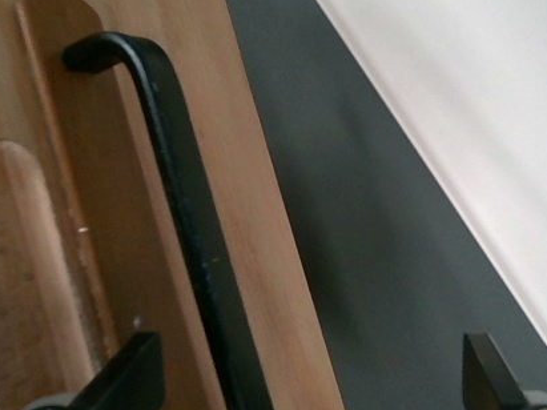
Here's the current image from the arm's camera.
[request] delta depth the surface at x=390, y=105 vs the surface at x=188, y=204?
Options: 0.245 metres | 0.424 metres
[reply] 0.245 metres
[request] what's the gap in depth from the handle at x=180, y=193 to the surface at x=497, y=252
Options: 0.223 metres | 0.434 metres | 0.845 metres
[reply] 0.223 metres
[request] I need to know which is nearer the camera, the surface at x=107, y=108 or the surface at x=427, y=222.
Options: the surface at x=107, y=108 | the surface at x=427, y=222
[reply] the surface at x=107, y=108
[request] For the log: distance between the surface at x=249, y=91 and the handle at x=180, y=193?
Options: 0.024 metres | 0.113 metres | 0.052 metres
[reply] 0.113 metres
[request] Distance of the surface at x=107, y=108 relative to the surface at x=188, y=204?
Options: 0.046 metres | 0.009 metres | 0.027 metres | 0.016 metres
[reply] 0.046 metres
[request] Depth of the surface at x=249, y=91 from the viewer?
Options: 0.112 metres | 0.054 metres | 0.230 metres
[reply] 0.230 metres
